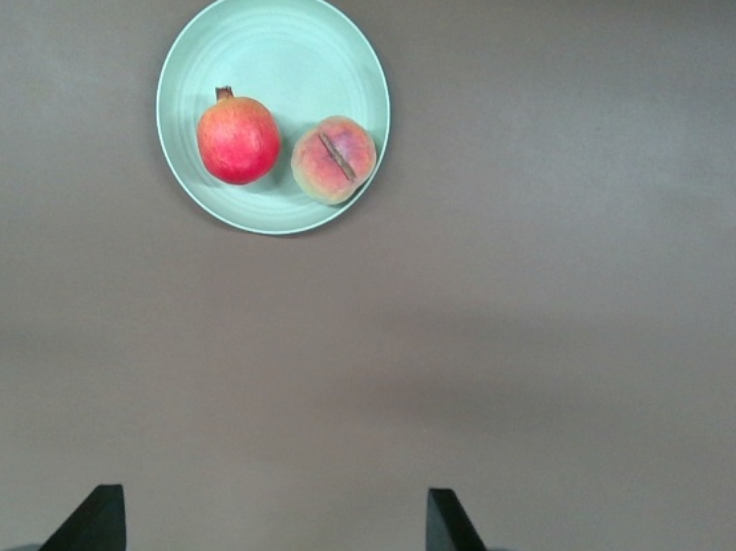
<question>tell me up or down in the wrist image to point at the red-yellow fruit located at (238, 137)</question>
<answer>up</answer>
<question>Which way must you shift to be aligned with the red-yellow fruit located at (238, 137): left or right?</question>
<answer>left</answer>
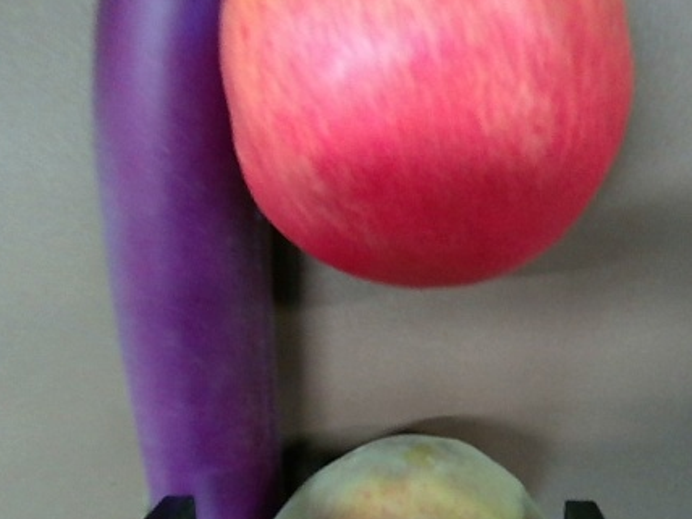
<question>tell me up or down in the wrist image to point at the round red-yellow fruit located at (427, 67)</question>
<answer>up</answer>
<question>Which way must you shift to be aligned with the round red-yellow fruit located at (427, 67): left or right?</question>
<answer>right</answer>
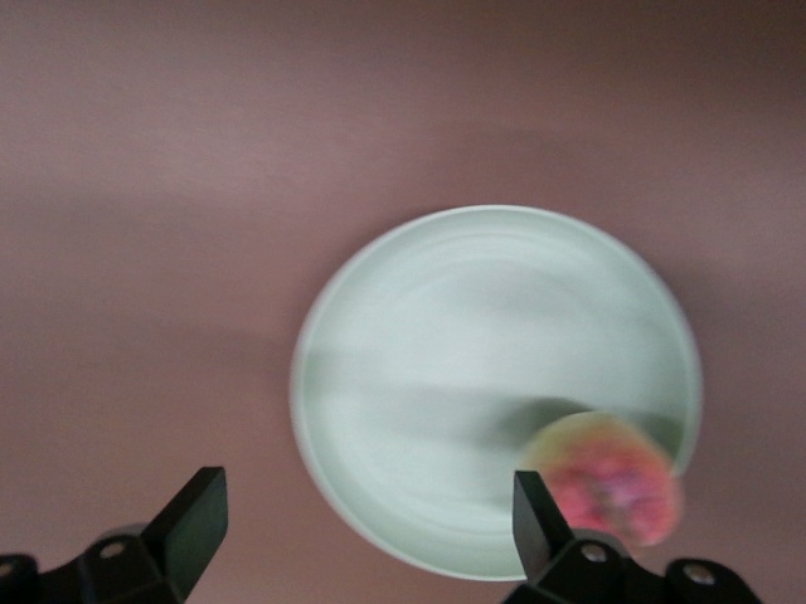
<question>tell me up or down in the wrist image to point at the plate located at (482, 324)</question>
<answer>up</answer>
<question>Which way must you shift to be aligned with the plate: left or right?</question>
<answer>right</answer>
